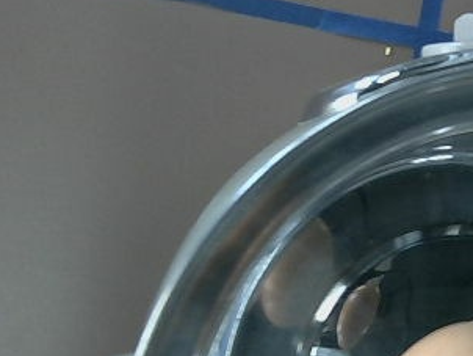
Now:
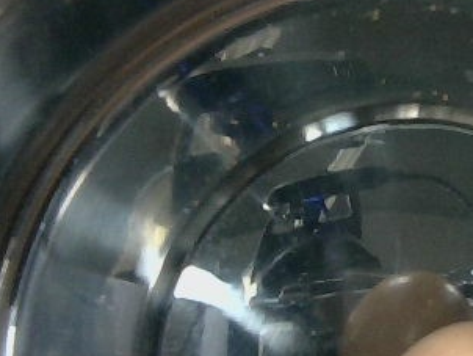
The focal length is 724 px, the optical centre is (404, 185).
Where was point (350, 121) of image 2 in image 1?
[419, 236]
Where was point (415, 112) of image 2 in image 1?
[457, 231]
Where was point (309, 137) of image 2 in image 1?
[395, 246]
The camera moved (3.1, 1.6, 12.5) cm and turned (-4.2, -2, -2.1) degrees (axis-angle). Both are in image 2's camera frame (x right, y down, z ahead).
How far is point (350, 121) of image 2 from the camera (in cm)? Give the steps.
In image 1: (419, 236)
Lens distortion: small
Without the rotation = (419, 236) rotated by (4.2, 2, 2.1) degrees = (443, 184)
Disparity in x = 443 − 350 = 93 px
Pixels from centre = 443 − 404 = 39 px
Depth = (focal length × move right − pixels from centre × move ahead) / disparity = (724 × 3.1 − 39 × 12.5) / 93 = (2244.4 − 487.5) / 93 = 1756.9 / 93 = 18.9 cm
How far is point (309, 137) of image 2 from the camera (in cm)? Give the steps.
In image 1: (395, 246)
Lens distortion: small
Without the rotation = (395, 246) rotated by (4.2, 2, 2.1) degrees = (419, 193)
Disparity in x = 419 − 309 = 110 px
Pixels from centre = 419 − 404 = 15 px
Depth = (focal length × move right − pixels from centre × move ahead) / disparity = (724 × 3.1 − 15 × 12.5) / 110 = (2244.4 − 187.5) / 110 = 2056.9 / 110 = 18.7 cm
